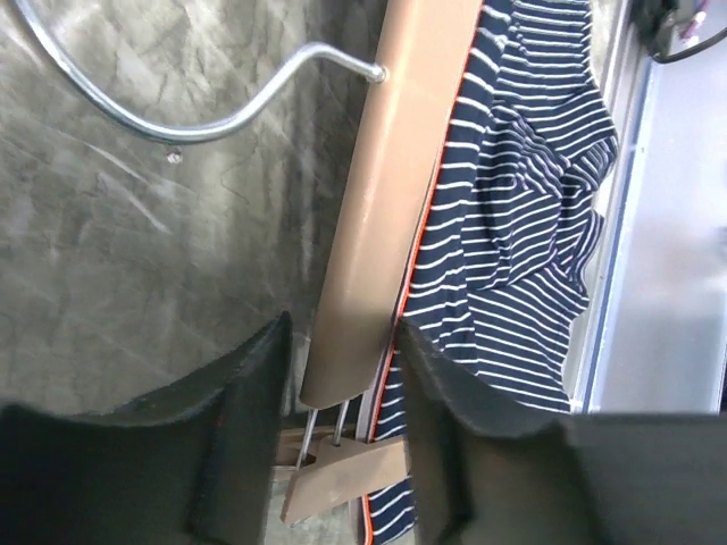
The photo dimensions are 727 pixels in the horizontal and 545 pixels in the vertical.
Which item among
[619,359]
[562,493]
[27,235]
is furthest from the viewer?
[619,359]

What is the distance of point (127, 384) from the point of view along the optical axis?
0.130 m

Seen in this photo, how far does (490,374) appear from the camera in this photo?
0.789 ft

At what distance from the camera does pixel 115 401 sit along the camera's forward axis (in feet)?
0.422

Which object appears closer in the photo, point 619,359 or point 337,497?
point 337,497

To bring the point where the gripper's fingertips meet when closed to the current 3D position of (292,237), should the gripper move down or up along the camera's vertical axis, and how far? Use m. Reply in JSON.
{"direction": "up", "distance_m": 0.031}

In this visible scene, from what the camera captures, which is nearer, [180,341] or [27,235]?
[27,235]

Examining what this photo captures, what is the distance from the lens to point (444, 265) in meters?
0.160

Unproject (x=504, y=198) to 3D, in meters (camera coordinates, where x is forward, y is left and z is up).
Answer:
(0.228, -0.073, 0.040)

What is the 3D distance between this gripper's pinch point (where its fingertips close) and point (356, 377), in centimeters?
1.7

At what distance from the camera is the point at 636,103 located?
0.366 m

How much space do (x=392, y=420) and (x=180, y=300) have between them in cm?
8.8

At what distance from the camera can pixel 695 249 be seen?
515 millimetres

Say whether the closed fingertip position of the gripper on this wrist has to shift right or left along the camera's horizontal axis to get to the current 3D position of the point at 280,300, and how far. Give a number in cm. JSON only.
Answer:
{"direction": "left", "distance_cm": 2.4}

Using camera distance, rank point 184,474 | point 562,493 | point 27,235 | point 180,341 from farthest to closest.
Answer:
point 180,341
point 27,235
point 184,474
point 562,493

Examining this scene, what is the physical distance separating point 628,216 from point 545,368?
0.178 metres

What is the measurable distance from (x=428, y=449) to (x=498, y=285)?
0.186m

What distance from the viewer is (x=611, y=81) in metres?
0.334

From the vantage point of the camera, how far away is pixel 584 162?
284mm

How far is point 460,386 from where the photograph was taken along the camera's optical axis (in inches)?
3.50

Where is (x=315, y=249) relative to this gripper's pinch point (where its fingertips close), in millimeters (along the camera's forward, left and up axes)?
(21, 12, 28)

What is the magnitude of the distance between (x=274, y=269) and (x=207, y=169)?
41 millimetres

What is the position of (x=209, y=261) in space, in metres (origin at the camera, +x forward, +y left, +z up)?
(0.144, 0.049, 0.004)

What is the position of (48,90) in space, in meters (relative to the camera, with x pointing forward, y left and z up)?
(0.114, 0.081, 0.048)

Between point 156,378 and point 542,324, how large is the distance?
22.7 cm

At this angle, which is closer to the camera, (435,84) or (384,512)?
(435,84)

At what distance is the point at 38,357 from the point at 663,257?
1.648 ft
